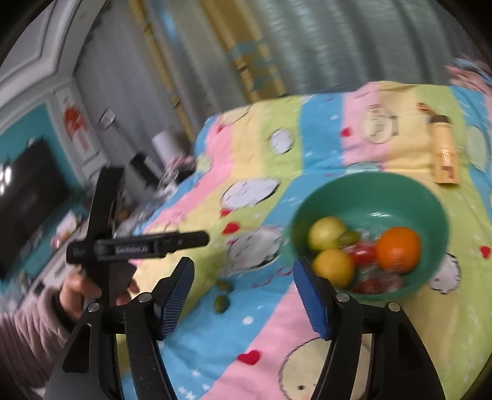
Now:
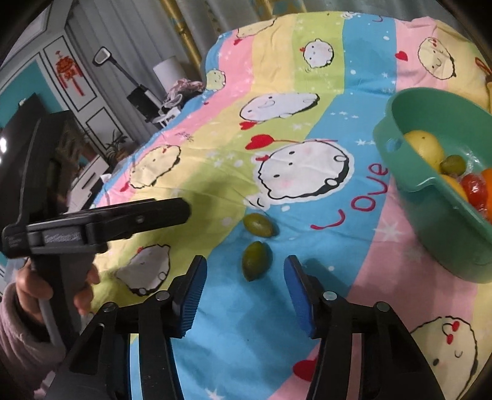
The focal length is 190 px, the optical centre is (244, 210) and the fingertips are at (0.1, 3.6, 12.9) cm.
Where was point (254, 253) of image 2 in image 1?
[219, 301]
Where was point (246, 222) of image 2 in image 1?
[217, 284]
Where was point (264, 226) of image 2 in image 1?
[226, 286]
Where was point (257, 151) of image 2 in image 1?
[228, 236]
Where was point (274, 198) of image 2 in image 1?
[234, 270]
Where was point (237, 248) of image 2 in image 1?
[212, 298]
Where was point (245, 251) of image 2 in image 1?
[215, 299]
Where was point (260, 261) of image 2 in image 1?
[222, 305]
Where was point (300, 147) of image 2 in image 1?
[256, 233]
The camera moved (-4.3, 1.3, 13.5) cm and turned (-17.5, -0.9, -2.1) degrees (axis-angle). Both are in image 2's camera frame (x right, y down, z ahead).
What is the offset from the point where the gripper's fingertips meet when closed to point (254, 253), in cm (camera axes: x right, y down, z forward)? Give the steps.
Match in image 1: (219, 301)
Lens distortion: too large to triangulate
Estimated depth ≈ 14.2 cm
Right of the camera = (x − centre x) × depth / focal length = (254 − 244) × 14.2 / 190 = 0.7 cm
Down from the camera = (y − centre y) × depth / focal length = (253 − 210) × 14.2 / 190 = 3.2 cm
Offset = (right, down, depth) − fingertips = (0.7, 3.2, 14.2) − (0.1, 3.6, 12.9) = (0.6, -0.4, 1.3) cm
Between the fingers? maybe
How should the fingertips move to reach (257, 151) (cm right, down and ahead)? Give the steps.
Match in image 1: (228, 236)
Lens distortion: small
Corrected for the turn = (228, 236) rotated by (17.5, 0.9, 2.1) degrees = (231, 177)
Shift in x = 231 − 257 = -26 px
Pixels from centre = 231 − 244 = -13 px
Depth = (focal length × move right − pixels from centre × move ahead) / shift = (190 × (-4.3) − (-13) × 13.5) / (-26) = (-817 − (-175.5)) / (-26) = -641.5 / (-26) = 24.7 cm
Right of the camera ≈ 1.7 cm
Down from the camera ≈ -7.9 cm
Offset = (right, down, depth) − fingertips = (1.7, -7.9, 24.7) − (0.1, 3.6, 12.9) = (1.6, -11.5, 11.8) cm
Between the fingers? no
